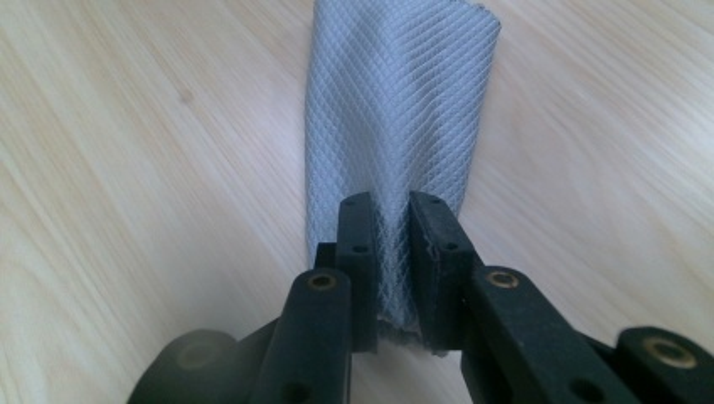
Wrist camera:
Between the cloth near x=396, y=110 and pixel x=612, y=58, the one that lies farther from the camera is pixel x=612, y=58.
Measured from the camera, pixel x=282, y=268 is 12.3 centimetres away.
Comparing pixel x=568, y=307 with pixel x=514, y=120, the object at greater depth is pixel x=514, y=120.
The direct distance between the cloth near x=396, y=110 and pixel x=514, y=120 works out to 6.2 centimetres.
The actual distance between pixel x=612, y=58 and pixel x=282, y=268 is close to 16.7 centimetres.
